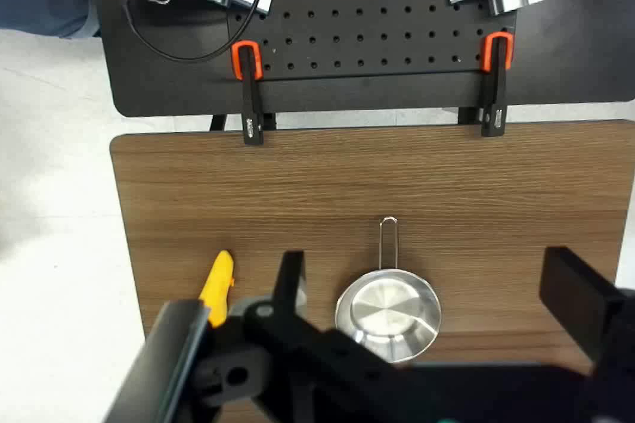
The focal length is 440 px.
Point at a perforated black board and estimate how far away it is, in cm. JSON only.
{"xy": [324, 37], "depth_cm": 46.4}
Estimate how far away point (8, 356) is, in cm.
142.7
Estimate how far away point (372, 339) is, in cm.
58.4
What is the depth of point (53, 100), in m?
1.165
